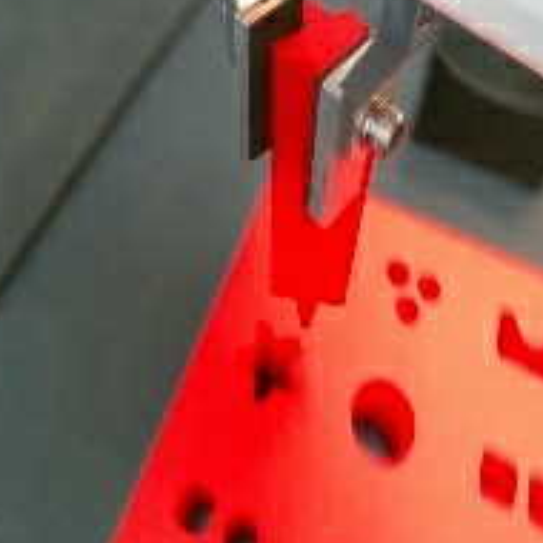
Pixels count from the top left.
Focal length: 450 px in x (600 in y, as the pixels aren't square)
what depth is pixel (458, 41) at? approximately 425mm
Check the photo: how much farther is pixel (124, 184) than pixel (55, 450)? approximately 91mm
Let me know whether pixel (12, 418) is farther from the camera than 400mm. no
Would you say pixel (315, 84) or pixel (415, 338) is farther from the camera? pixel (415, 338)
